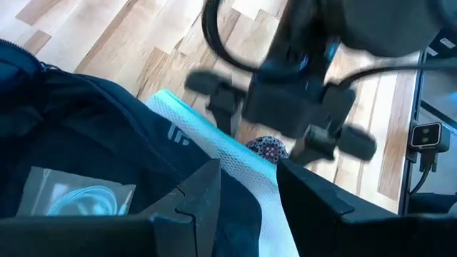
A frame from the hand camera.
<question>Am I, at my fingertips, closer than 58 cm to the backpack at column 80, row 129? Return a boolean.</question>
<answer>True</answer>
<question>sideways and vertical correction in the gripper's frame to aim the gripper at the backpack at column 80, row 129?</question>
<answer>Left: 18.5 cm, then down: 3.5 cm</answer>
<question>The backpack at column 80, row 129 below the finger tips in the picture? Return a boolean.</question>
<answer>False</answer>
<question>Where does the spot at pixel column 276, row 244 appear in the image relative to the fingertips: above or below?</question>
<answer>Below</answer>
